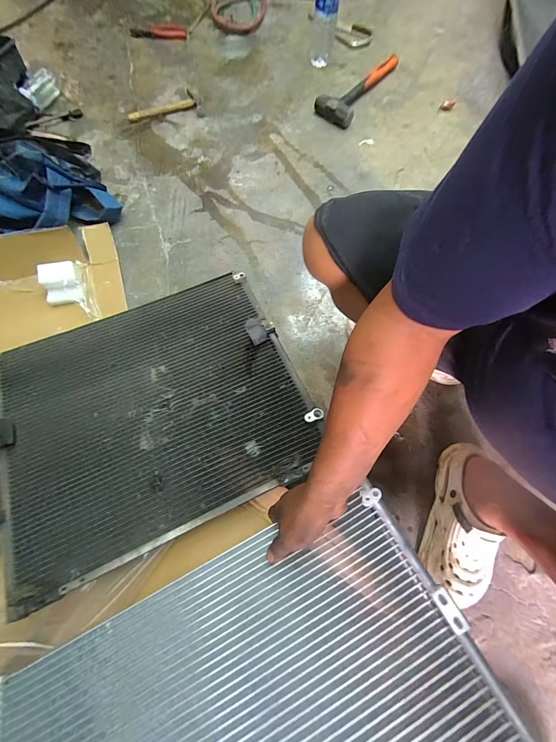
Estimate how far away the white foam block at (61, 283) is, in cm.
76.0
